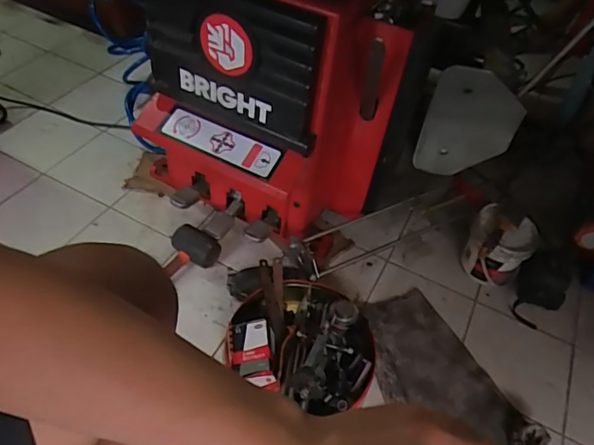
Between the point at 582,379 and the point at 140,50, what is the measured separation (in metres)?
1.250

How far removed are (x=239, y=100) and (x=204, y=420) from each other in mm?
650

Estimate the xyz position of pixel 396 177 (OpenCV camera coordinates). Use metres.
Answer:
(0.254, -0.115, 1.238)

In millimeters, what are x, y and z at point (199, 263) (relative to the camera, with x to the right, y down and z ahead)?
(-197, 82, 973)

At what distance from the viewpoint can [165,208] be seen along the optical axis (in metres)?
1.055

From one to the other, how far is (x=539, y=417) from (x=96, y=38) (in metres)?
1.525

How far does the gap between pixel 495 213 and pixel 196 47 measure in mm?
667

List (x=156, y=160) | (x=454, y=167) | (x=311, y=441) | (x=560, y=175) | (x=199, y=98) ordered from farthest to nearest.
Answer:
(x=560, y=175) → (x=156, y=160) → (x=454, y=167) → (x=199, y=98) → (x=311, y=441)

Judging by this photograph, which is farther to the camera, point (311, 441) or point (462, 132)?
point (462, 132)

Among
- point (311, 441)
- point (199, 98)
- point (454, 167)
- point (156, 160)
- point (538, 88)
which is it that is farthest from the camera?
point (538, 88)

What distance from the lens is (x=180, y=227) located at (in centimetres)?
99.3

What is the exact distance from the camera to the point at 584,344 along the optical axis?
0.963m

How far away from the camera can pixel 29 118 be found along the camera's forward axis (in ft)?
4.072

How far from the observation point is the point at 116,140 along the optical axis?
1219mm

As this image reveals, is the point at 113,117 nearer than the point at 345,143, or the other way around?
the point at 345,143

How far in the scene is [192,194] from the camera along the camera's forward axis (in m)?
1.027

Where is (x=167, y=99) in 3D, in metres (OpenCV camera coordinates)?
(-0.247, -0.235, 0.919)

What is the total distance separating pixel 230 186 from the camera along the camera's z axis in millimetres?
1015

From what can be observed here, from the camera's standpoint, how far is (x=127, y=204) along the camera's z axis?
1.077 meters

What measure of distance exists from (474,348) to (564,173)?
0.672 metres

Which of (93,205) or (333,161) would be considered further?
(93,205)

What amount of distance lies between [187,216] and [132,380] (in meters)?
0.787

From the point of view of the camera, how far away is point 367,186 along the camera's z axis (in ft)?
3.373
